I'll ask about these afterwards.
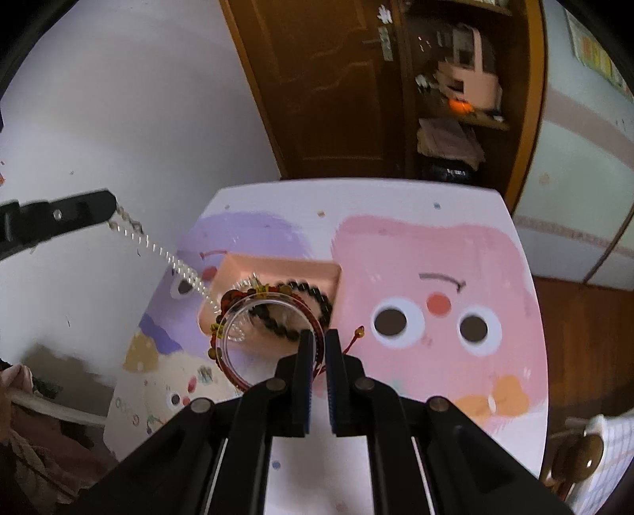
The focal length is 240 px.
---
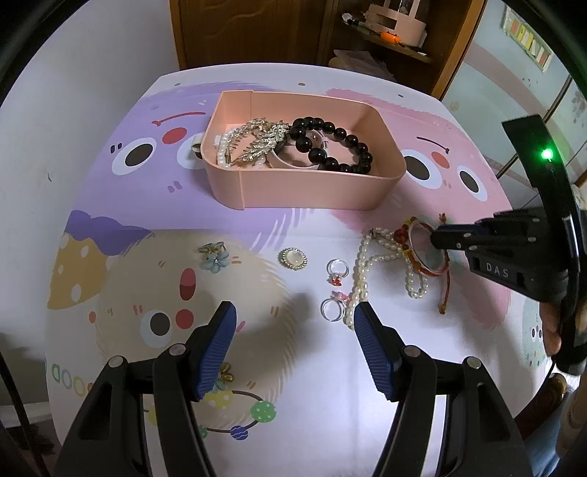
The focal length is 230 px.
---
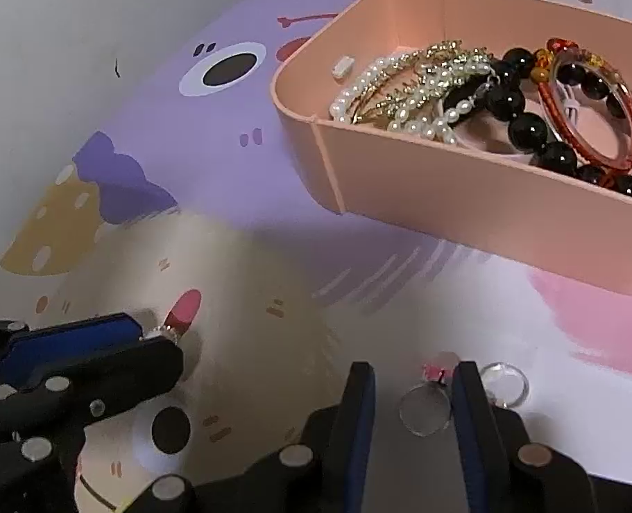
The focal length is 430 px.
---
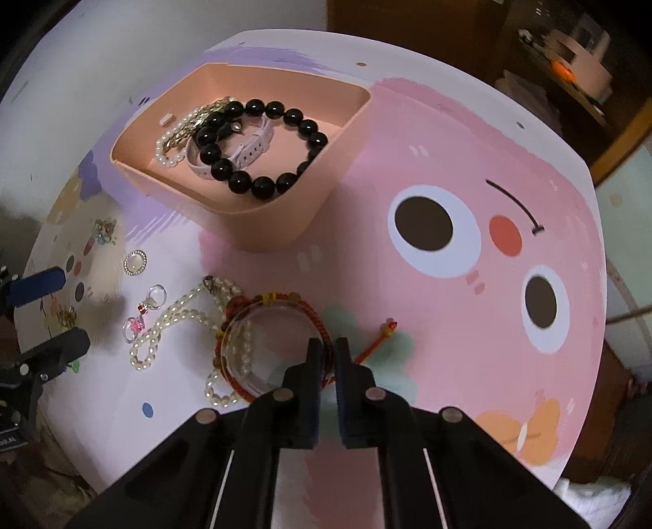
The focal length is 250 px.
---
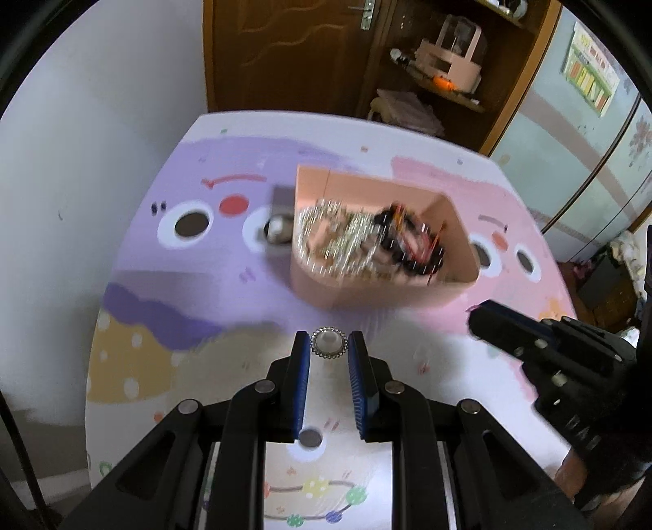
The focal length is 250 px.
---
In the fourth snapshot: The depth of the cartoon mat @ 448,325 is 0.133 meters.
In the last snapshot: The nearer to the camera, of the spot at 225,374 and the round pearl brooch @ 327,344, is the round pearl brooch @ 327,344.
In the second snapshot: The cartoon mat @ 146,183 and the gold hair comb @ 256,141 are 0.125 meters apart.
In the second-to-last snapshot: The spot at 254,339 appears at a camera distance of 0.132 meters.
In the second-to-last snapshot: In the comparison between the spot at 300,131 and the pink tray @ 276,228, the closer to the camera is the pink tray @ 276,228.
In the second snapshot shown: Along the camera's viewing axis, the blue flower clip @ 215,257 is 0.172 meters out.
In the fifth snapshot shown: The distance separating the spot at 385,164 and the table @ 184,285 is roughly 0.318 meters.
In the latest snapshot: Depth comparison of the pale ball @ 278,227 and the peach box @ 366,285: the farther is the pale ball.
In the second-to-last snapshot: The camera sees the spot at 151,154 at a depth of 0.165 meters.
